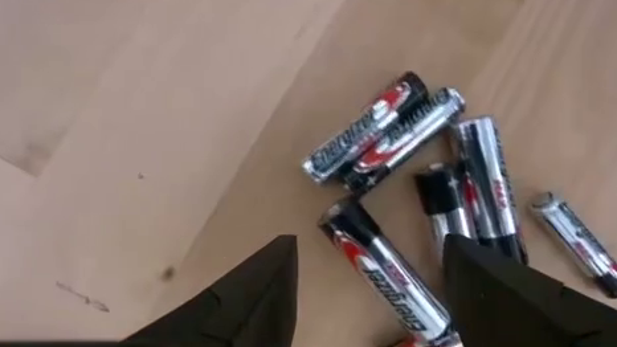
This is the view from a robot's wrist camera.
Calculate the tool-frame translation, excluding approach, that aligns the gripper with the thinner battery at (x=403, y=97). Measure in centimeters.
Move the gripper 1.0 centimeters to the right and 3.6 centimeters up.
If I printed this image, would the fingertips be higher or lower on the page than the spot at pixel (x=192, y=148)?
The fingertips are lower in the image.
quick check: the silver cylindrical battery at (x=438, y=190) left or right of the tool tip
That's right.
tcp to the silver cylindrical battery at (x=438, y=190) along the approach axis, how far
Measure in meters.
0.020 meters from the fingertips.
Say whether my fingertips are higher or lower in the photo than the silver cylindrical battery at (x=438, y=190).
In the photo, the fingertips appear lower than the silver cylindrical battery at (x=438, y=190).
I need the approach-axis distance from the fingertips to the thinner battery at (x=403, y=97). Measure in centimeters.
2.8 centimeters ahead.
